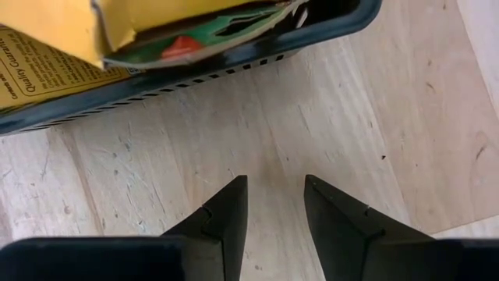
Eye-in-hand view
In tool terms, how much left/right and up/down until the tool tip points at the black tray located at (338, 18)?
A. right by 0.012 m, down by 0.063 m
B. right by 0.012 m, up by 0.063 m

B

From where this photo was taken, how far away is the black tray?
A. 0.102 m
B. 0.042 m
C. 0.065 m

C

